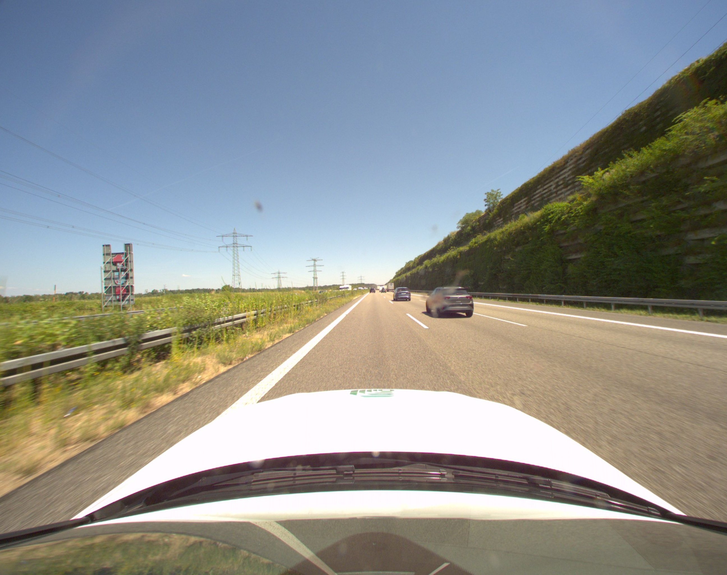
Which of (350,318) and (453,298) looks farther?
(350,318)

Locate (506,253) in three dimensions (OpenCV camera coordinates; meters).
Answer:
(17.29, -4.06, 34.15)

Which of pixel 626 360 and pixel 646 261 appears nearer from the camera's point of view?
pixel 626 360

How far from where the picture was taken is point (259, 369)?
5.30 m

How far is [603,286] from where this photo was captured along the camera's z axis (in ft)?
61.7

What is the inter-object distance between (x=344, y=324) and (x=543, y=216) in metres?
25.2

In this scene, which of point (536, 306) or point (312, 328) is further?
point (536, 306)

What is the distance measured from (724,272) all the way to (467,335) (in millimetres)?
13240

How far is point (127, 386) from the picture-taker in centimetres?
386

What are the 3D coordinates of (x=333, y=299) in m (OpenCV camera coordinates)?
(-2.95, 1.18, 23.03)

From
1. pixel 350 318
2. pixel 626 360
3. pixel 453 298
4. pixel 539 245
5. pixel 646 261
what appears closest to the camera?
pixel 626 360

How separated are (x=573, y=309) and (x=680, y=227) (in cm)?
673

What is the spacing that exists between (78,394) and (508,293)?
28.5 meters

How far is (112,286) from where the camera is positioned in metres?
27.2

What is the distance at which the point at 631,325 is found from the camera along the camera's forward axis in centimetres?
959

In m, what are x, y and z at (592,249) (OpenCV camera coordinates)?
(16.37, -2.61, 19.89)

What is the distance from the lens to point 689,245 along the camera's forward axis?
14.3 metres

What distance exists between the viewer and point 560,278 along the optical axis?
75.3 ft

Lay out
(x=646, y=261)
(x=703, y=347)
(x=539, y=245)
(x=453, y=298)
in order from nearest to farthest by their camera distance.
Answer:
1. (x=703, y=347)
2. (x=453, y=298)
3. (x=646, y=261)
4. (x=539, y=245)

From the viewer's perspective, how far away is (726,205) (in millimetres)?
13028

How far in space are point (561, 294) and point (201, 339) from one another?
24529 mm

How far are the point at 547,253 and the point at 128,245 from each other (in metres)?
40.6

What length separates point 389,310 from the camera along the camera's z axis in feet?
61.3
